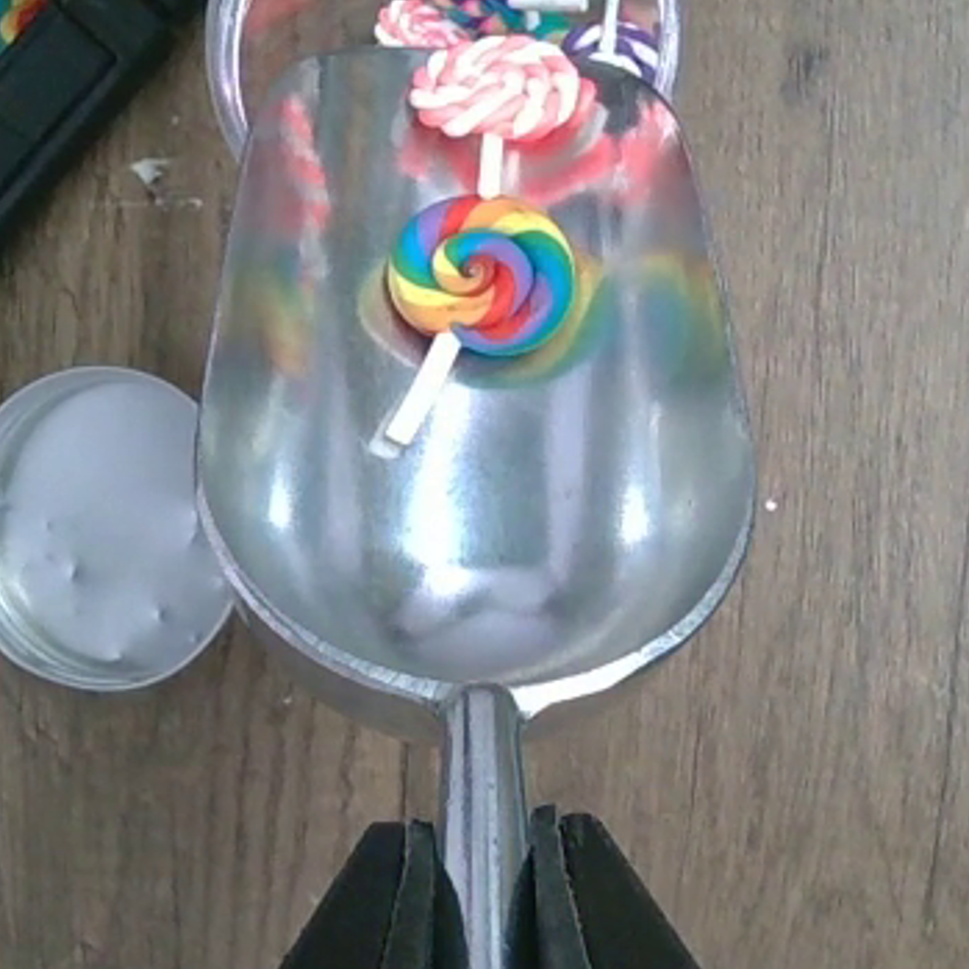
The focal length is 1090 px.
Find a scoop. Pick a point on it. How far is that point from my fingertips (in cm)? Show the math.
Where the fingertips would meet: pixel (487, 883), depth ≈ 9.5 cm
Scoop: pixel (465, 587), depth ≈ 11.5 cm
Forward = object depth − fingertip depth = 11.5 − 9.5 = 2.0 cm
Right of the fingertips ≈ -0.2 cm
Down from the fingertips ≈ -2.4 cm
Total distance = √(forward² + right² + down²) = √(2.0² + (-0.2)² + (-2.4)²) = 3.1 cm
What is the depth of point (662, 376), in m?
0.12
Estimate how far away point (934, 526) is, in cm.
26.9
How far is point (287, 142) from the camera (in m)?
0.13
